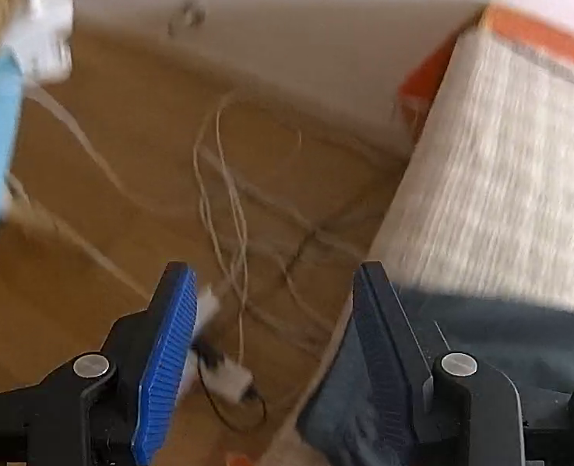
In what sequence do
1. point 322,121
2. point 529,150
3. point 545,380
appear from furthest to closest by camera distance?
point 322,121
point 529,150
point 545,380

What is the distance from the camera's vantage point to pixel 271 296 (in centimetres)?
67.2

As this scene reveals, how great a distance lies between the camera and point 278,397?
599mm

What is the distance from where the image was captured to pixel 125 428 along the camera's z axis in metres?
0.068

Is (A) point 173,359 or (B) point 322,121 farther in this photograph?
(B) point 322,121

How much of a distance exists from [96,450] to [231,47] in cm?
83.7

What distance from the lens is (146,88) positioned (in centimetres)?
85.6

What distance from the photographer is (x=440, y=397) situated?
0.076m

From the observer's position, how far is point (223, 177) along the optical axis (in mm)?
769

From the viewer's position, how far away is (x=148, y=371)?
77 millimetres

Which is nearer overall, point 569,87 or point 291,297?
point 569,87

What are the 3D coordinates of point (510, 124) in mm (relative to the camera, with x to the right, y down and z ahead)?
(209, -94, 404)

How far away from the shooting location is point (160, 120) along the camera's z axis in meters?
0.820

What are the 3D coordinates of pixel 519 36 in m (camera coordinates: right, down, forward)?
(0.283, -0.224, 0.491)

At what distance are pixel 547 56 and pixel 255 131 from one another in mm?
506

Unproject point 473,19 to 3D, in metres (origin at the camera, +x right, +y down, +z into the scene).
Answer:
(0.253, -0.275, 0.559)

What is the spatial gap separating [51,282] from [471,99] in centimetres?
60.6

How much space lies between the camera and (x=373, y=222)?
74.7 centimetres

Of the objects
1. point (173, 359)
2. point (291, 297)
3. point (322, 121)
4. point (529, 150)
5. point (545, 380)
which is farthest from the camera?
point (322, 121)

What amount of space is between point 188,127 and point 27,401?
2.572 ft

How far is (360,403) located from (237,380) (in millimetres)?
349

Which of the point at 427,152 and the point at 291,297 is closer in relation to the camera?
the point at 427,152

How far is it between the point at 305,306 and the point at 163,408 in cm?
59.3
